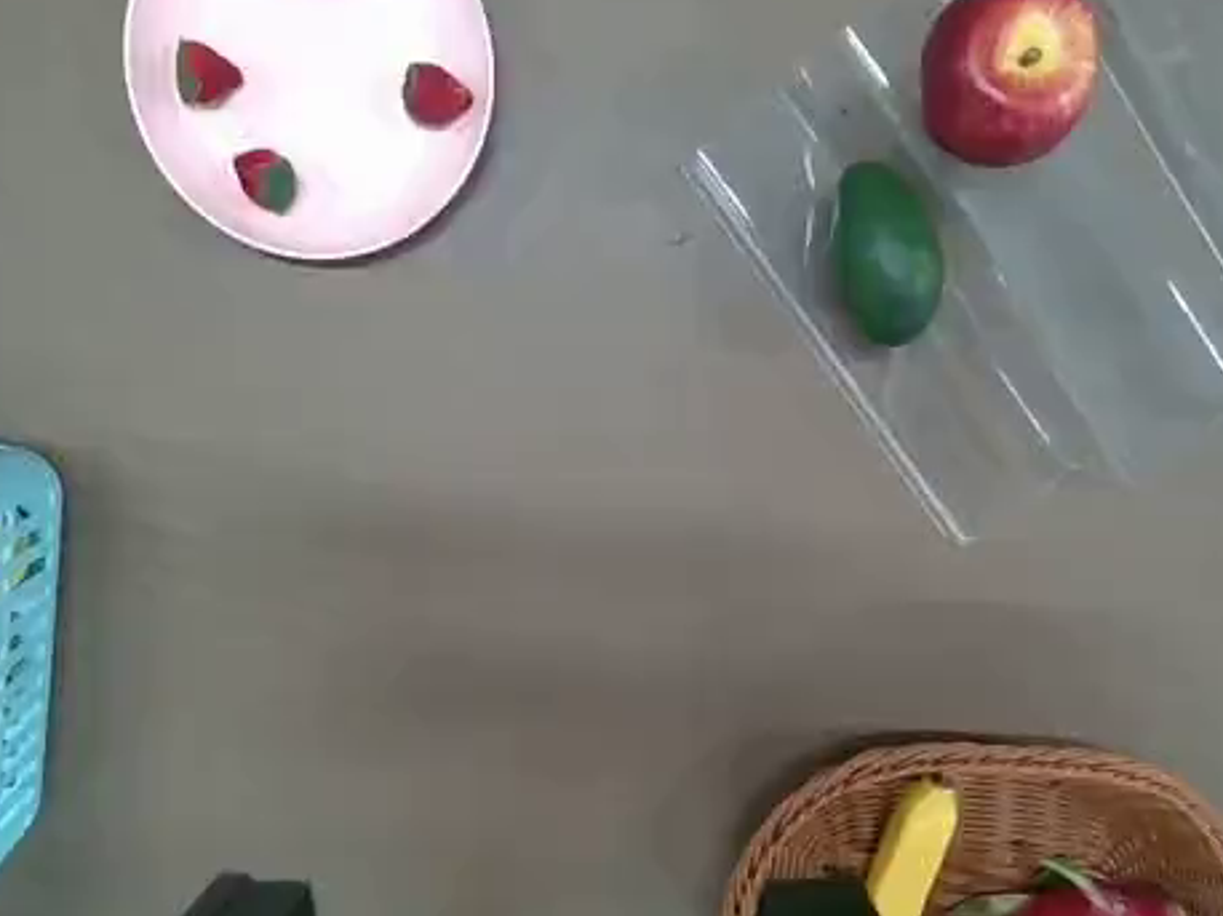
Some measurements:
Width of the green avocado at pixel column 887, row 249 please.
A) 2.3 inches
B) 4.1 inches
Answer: A
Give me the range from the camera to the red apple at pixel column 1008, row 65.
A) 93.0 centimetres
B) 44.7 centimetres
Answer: B
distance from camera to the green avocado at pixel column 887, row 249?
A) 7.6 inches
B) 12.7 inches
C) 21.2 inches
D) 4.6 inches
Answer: C
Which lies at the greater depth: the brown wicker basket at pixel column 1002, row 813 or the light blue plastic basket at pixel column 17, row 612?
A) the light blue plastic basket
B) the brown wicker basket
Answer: B
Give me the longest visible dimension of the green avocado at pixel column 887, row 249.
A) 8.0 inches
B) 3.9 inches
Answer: B
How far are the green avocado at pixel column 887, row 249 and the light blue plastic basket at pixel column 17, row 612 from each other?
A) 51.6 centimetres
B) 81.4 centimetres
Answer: A
